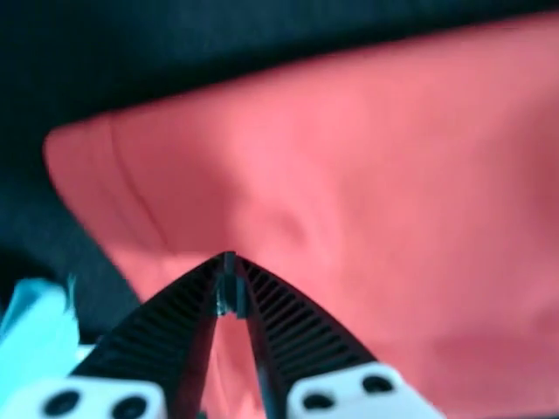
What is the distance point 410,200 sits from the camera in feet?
0.434

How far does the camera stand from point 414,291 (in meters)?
0.147

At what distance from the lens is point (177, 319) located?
0.094 m

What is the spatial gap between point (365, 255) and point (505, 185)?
0.050 m

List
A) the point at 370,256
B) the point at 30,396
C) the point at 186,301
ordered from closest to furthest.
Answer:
the point at 30,396, the point at 186,301, the point at 370,256

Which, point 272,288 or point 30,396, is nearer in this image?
point 30,396

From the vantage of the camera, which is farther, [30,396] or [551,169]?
[551,169]

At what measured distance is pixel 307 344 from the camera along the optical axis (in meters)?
0.088

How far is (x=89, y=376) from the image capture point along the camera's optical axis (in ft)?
0.250

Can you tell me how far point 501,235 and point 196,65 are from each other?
11.3 cm

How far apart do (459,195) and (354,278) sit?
4.5 cm

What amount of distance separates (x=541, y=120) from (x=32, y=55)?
0.146 metres

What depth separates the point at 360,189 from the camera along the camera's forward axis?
0.430ft

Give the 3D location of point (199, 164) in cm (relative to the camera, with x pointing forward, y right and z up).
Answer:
(12.1, -2.1, 1.2)

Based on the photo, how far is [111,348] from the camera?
85mm

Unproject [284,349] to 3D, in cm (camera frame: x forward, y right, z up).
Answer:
(8.6, 0.3, -3.2)

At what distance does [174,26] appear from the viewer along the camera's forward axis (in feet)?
0.339

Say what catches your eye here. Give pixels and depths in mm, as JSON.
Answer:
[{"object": "red shirt", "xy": [366, 175], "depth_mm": 129}]
